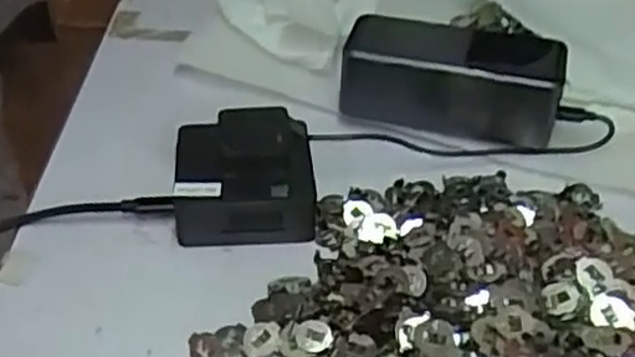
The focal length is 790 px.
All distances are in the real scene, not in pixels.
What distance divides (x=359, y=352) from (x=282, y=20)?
0.28m

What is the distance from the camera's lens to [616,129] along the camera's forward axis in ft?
1.66

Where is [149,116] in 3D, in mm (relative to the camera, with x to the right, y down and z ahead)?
(-136, -51, 633)

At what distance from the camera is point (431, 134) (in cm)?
51.1

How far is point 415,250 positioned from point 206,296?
11.1 centimetres

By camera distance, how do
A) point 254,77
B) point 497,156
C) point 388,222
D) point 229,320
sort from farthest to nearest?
1. point 254,77
2. point 497,156
3. point 388,222
4. point 229,320

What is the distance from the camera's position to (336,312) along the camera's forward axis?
38.7cm

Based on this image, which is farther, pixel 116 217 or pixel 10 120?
pixel 10 120

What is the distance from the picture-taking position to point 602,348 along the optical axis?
36.4 cm

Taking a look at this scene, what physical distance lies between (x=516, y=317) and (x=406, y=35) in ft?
0.72

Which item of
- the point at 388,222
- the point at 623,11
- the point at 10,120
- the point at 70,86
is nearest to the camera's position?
the point at 388,222

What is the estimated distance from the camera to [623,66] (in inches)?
25.12

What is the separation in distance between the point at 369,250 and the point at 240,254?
2.78 inches

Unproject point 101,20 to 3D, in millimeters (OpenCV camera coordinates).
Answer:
(-216, -158, 774)

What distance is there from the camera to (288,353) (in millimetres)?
377

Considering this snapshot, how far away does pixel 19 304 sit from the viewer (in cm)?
39.9

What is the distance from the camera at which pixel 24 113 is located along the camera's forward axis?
57.82 inches

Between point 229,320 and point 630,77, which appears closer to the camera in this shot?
point 229,320

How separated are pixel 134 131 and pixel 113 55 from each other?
7.3 cm

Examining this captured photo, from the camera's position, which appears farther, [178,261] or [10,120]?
[10,120]

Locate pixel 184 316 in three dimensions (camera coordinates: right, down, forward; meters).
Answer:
(-0.067, 0.069, 0.393)

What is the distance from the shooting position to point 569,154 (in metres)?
0.50

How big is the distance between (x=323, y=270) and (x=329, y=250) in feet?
0.06
